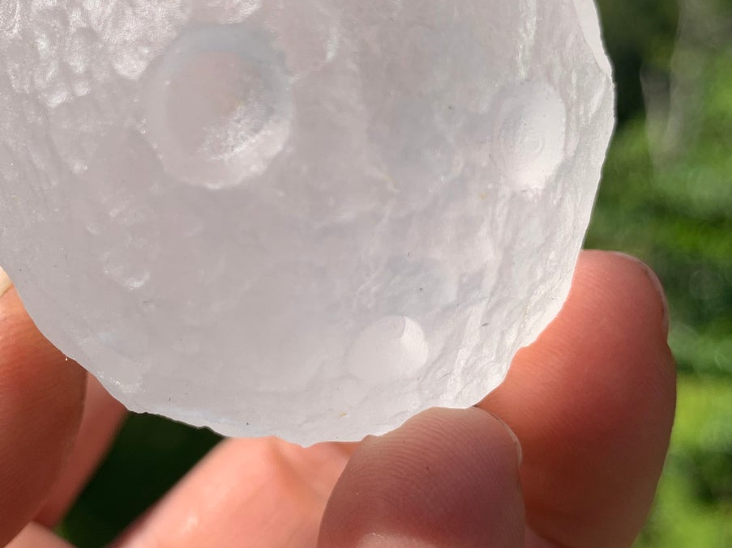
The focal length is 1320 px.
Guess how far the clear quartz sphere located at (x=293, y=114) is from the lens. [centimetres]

11.0

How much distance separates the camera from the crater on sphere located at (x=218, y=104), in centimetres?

11.3

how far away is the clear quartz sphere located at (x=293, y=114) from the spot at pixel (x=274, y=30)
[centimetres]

0.7

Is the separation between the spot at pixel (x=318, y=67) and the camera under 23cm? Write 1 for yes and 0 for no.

1

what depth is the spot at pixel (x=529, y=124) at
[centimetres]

11.9

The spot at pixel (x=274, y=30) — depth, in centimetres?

11.0

